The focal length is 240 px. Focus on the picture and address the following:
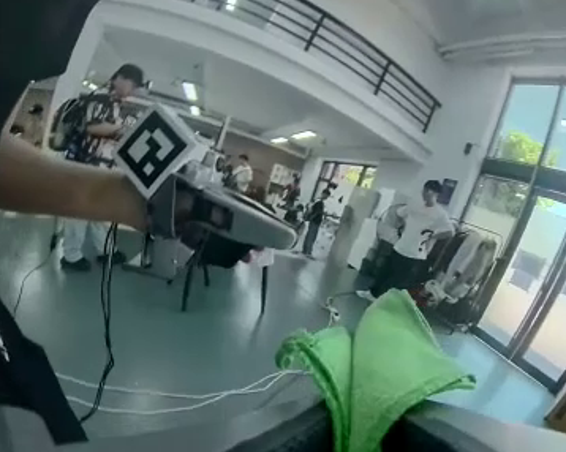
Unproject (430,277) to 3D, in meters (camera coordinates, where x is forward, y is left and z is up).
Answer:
(2.970, -2.137, -0.705)

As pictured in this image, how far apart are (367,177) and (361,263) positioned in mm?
2433

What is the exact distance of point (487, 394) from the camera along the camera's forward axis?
123.6 centimetres

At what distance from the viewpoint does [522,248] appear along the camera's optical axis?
2.105 meters

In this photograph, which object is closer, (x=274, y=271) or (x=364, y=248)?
(x=274, y=271)

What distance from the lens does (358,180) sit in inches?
227.67

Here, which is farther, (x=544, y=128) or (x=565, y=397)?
(x=544, y=128)

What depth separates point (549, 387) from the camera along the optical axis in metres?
1.185

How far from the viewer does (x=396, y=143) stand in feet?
11.390

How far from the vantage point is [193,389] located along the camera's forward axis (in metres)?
1.082

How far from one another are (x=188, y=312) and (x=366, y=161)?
16.546 feet

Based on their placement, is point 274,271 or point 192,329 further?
point 274,271

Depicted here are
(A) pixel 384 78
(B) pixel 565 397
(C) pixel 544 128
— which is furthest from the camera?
(A) pixel 384 78

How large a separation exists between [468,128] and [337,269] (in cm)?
320.5

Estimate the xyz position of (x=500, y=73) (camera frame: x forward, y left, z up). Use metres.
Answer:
(2.650, -3.208, 2.791)

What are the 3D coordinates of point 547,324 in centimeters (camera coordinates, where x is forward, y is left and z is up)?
(151.3, -308.6, -105.9)

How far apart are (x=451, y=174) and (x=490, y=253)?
1.510 metres

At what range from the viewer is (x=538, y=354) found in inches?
58.50

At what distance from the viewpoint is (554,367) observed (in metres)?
1.246

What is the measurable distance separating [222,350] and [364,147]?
201.05 inches

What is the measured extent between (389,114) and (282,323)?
3171 mm

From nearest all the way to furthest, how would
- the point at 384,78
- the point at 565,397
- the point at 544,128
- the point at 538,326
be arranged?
1. the point at 565,397
2. the point at 538,326
3. the point at 544,128
4. the point at 384,78

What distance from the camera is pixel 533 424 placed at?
80.5 cm
